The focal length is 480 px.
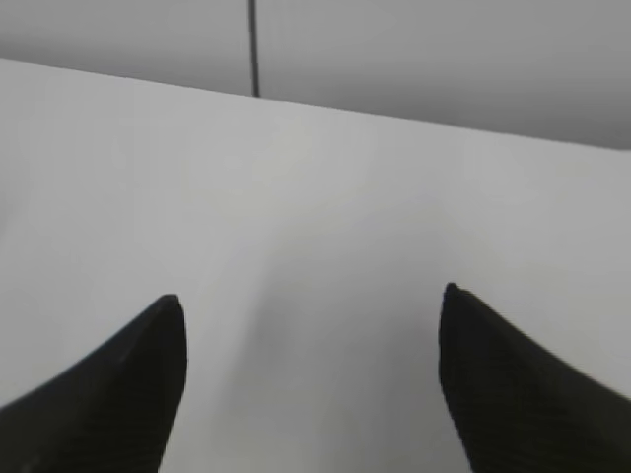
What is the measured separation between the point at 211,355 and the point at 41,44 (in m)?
0.26

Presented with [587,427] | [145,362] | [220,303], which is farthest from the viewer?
[220,303]

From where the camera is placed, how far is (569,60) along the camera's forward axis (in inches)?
11.20

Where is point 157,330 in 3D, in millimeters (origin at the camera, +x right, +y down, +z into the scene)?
(-32, 23, 98)

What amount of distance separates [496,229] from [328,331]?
10.4cm

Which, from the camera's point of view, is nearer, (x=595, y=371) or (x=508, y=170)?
(x=595, y=371)

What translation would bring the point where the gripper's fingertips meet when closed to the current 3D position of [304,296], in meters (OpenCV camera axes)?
(-0.005, 0.010, 0.103)

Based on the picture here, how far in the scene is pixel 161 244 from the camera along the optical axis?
23.8 cm

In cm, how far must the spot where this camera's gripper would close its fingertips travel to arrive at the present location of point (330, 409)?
9.1

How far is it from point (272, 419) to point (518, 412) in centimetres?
13.3

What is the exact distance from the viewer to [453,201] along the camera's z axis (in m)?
0.26

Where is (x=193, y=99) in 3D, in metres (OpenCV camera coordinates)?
(-0.077, -0.074, 0.300)

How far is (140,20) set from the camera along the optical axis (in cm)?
30.1

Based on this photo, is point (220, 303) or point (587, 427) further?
point (220, 303)

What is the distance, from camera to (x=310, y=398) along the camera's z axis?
0.651 ft

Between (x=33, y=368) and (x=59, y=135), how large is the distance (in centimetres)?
13.7

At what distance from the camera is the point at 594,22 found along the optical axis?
263mm

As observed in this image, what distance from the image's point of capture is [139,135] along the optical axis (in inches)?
11.04

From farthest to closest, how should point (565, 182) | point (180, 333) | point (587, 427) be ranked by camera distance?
1. point (565, 182)
2. point (180, 333)
3. point (587, 427)

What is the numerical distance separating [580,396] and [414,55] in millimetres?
256

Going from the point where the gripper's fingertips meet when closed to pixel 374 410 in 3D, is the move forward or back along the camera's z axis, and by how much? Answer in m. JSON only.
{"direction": "forward", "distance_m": 0.076}

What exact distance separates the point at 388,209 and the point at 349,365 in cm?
8.6

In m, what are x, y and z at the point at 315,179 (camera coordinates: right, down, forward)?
(-0.002, -0.021, 0.265)

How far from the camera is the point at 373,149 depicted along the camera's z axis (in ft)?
0.92

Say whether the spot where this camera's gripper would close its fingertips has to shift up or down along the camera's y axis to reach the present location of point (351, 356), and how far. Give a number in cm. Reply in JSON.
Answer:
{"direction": "down", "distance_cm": 3.4}

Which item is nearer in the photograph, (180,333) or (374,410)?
(180,333)

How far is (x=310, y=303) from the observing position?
0.22m
